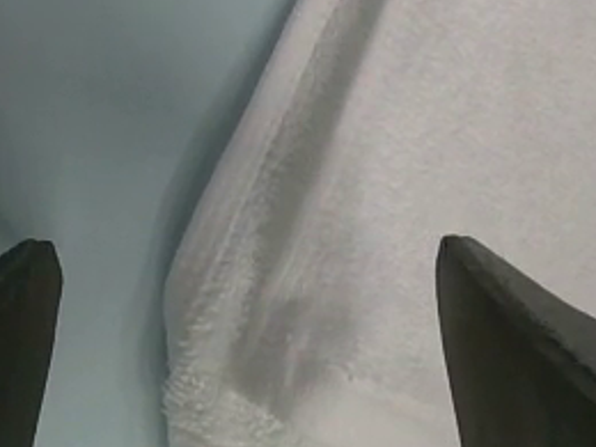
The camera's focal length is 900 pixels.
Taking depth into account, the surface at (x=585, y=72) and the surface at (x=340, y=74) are 7 centimeters apart.
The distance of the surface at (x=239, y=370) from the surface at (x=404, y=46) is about 8 centimeters.
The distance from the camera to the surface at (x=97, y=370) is 17 centimeters.
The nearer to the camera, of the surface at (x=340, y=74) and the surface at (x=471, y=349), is the surface at (x=471, y=349).
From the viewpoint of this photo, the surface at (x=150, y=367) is 17 centimeters away.
